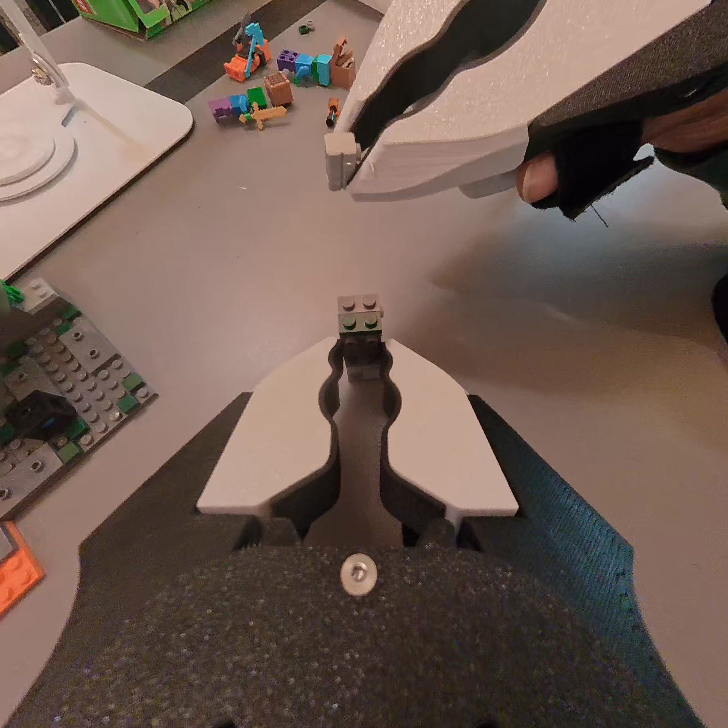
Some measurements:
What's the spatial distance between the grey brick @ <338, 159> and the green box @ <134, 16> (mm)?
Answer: Best guess: 365 mm.
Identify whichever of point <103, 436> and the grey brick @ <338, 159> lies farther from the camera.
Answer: Point <103, 436> is further.
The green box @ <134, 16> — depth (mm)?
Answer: Roughly 276 mm.
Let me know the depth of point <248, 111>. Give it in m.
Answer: Its depth is about 0.239 m.
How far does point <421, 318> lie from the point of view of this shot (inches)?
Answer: Around 7.1 in.
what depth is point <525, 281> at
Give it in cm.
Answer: Approximately 18.8 cm.
